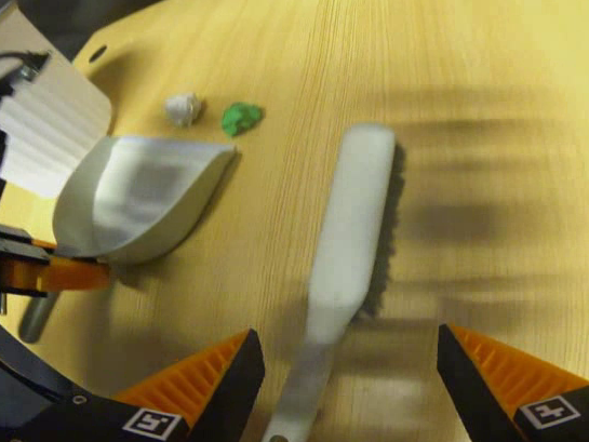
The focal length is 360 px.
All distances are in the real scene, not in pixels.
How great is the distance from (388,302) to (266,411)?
130 mm

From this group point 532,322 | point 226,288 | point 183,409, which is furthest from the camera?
point 226,288

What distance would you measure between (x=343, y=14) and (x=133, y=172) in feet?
0.989

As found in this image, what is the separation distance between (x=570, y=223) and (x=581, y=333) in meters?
0.088

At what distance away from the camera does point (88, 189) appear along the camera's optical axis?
336 millimetres

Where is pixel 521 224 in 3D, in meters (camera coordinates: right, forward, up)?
(0.150, 0.195, -0.006)

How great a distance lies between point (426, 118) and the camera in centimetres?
24.5

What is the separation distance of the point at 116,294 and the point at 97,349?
0.252 ft

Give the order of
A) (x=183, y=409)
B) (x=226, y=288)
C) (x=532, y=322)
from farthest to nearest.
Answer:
(x=226, y=288) > (x=532, y=322) > (x=183, y=409)

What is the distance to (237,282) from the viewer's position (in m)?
0.261

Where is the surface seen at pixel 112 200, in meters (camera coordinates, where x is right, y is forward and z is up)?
(-0.197, 0.338, 0.020)

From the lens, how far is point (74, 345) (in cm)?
31.1

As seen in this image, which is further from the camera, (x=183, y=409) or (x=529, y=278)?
(x=529, y=278)

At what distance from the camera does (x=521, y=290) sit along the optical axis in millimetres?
183

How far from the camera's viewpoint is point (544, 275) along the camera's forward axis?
0.588ft

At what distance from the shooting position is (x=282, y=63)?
32.1cm

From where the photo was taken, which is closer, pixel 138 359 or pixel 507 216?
pixel 507 216

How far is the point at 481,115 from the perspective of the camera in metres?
0.228

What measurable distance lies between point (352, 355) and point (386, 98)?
22.6 cm

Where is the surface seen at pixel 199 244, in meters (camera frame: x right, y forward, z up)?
(-0.081, 0.285, -0.024)

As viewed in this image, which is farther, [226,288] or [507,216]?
[226,288]

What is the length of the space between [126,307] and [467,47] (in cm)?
42.1

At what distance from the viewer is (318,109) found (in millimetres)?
285
